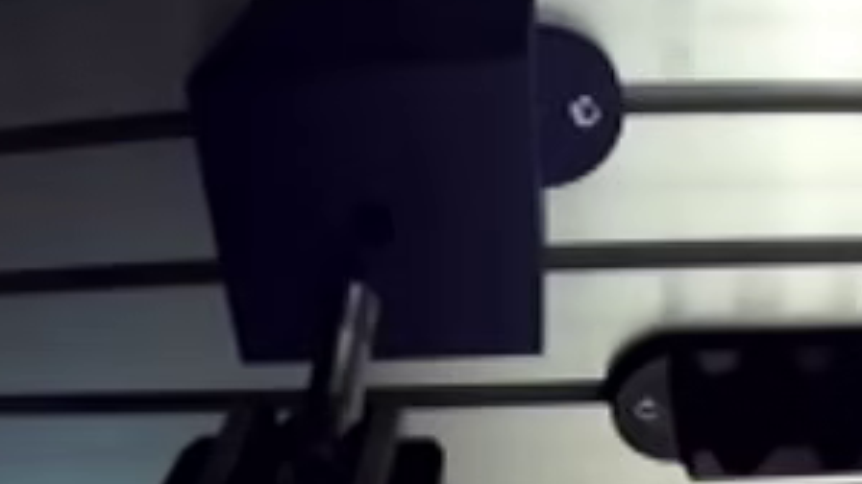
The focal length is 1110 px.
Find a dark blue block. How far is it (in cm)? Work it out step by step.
Pixel: (361, 87)
Endpoints: (206, 177), (537, 163)
Apparent size = √((537 − 206)² + (177 − 163)²) = 331 px
True size ≈ 7.3 cm
Distance = focal length × true size / apparent size = 1110 × 7.3 / 331 = 24.5 cm
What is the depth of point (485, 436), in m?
0.368
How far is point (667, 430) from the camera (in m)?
0.351
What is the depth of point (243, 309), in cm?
25.7
